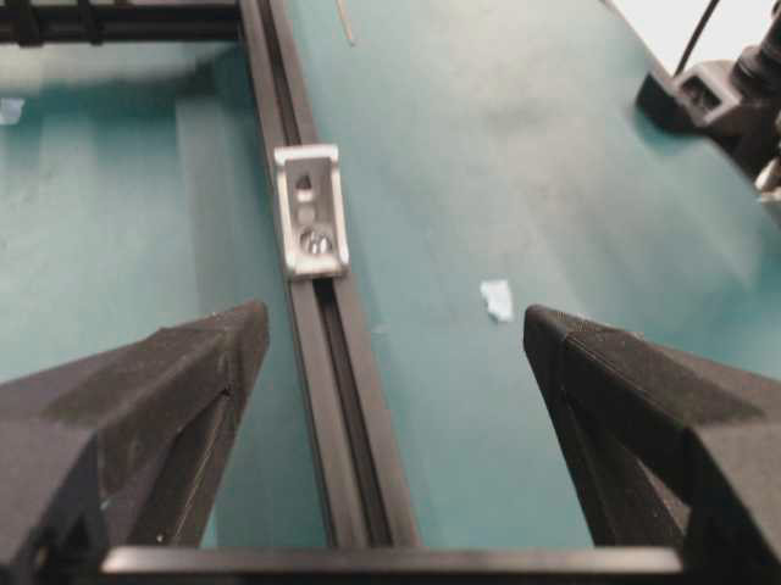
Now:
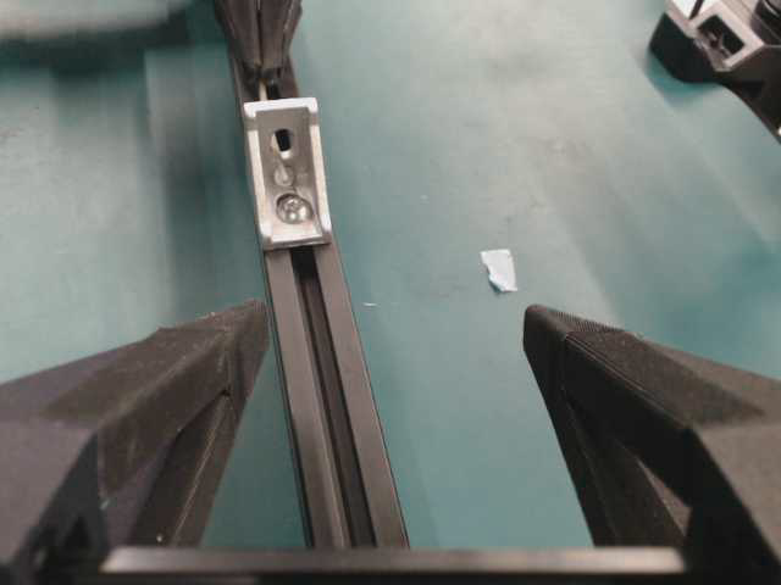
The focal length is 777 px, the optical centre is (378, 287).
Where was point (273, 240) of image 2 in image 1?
[297, 271]
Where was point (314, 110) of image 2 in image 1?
[335, 159]
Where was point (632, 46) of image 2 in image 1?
[620, 102]
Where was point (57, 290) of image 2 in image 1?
[99, 314]
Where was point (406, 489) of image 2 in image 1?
[413, 495]
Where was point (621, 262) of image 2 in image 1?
[608, 296]
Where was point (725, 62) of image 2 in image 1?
[704, 118]
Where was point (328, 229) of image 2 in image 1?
[346, 262]
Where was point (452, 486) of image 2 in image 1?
[454, 493]
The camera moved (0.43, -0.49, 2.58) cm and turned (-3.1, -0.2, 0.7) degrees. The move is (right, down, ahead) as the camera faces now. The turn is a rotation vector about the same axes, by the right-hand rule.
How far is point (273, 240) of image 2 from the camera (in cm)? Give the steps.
Match in image 1: (297, 271)
Lens distortion: small
With the camera's turn undone = (297, 271) rotated by (3.1, 0.2, -0.7) degrees = (299, 230)
Parallax in x = 299 - 273 = 26 px
Pixels from centre = 299 - 378 = -79 px
Depth = (focal length * move right - pixels from centre * move ahead) / parallax = (777 * 0.43 - (-79) * 2.58) / 26 = (334.11 - (-203.82)) / 26 = 537.93 / 26 = 20.7 cm
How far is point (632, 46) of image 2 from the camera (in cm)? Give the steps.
Match in image 1: (620, 102)
Lens distortion: small
With the camera's turn undone = (620, 102) rotated by (3.1, 0.2, -0.7) degrees = (624, 54)
Parallax in x = 624 - 632 = -8 px, too small to triangulate
Estimated depth ~ 35.3 cm
